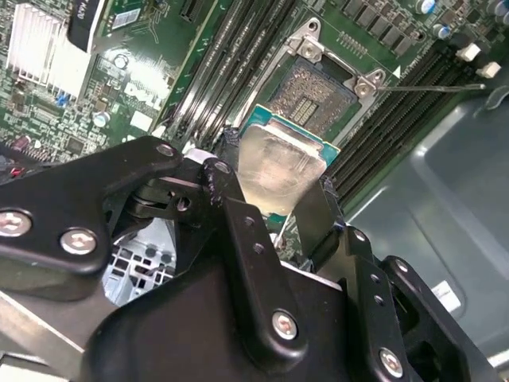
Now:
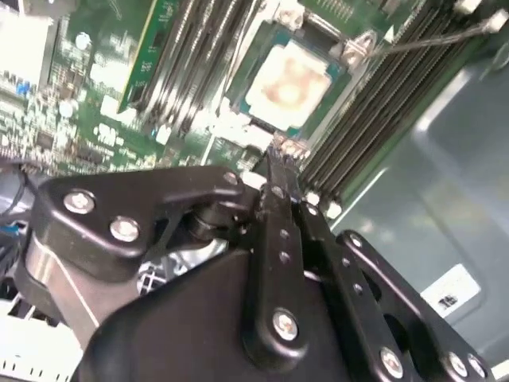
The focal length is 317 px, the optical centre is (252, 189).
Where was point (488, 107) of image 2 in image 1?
[479, 143]
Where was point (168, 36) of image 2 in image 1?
[200, 61]
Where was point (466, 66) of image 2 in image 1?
[461, 103]
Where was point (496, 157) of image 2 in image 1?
[482, 190]
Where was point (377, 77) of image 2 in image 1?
[383, 108]
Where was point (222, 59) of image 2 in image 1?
[247, 84]
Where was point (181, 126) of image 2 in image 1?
[205, 141]
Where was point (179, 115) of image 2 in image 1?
[203, 131]
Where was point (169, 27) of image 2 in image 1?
[203, 55]
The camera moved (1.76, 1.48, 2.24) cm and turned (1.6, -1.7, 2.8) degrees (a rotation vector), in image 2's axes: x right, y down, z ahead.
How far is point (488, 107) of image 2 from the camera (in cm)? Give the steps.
Same point in image 1: (479, 143)
Lens distortion: small
Corrected for the turn = (479, 143) rotated by (-1.6, 1.7, -2.8) degrees = (490, 140)
Shift in y = 140 - 107 = 33 px
Pixels from centre = 140 - 189 = -49 px
Depth = (focal length * move down - pixels from centre * move ahead) / shift = (317 * 1.48 - (-49) * 2.24) / 33 = (469.16 - (-109.76)) / 33 = 578.92 / 33 = 17.5 cm
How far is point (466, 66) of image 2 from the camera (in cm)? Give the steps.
Same point in image 1: (461, 103)
Lens distortion: small
Corrected for the turn = (461, 103) rotated by (-1.6, 1.7, -2.8) degrees = (469, 100)
Shift in y = 100 - 66 = 34 px
Pixels from centre = 100 - 189 = -89 px
Depth = (focal length * move down - pixels from centre * move ahead) / shift = (317 * 1.48 - (-89) * 2.24) / 34 = (469.16 - (-199.36)) / 34 = 668.52 / 34 = 19.7 cm
